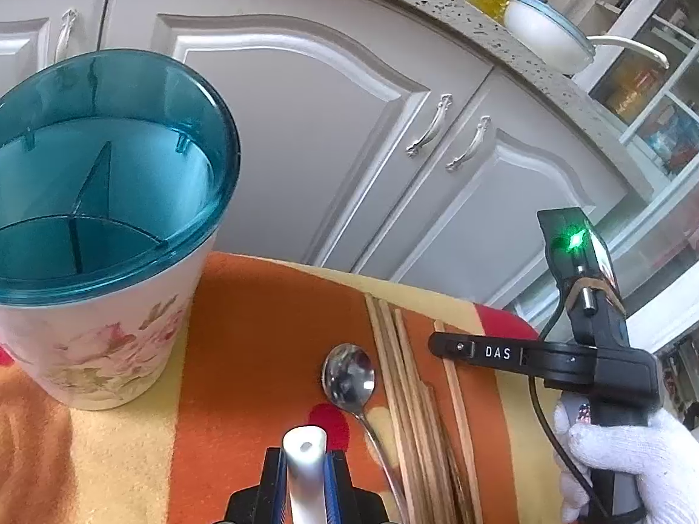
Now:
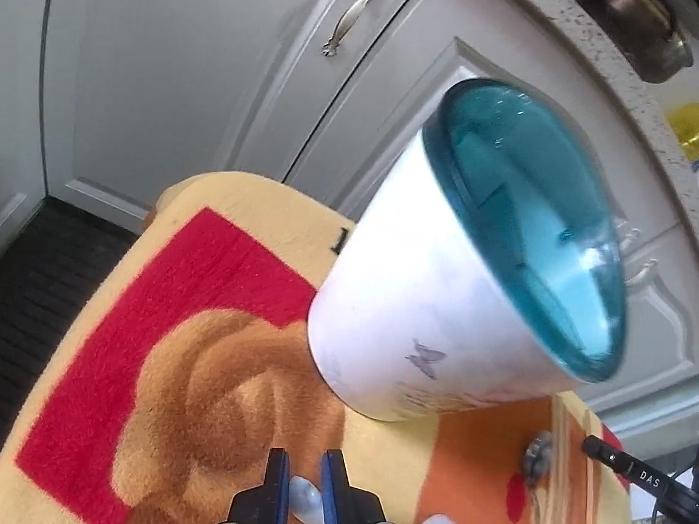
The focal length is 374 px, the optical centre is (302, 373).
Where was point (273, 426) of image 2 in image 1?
[13, 447]
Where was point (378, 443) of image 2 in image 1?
[108, 429]
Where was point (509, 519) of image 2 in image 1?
hidden
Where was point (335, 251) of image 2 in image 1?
hidden
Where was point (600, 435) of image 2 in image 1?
[470, 323]
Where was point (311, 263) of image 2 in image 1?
hidden
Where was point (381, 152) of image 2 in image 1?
hidden
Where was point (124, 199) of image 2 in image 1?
out of view
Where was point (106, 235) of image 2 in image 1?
out of view
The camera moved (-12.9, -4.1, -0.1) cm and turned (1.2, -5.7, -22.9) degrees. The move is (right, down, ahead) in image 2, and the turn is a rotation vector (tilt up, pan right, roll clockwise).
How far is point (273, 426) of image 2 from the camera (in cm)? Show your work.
In image 1: (13, 447)
Lens distortion: too large to triangulate
Depth by eye: about 16.6 cm
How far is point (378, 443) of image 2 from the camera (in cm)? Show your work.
In image 1: (108, 429)
Lens distortion: too large to triangulate
Depth by eye: about 18.7 cm
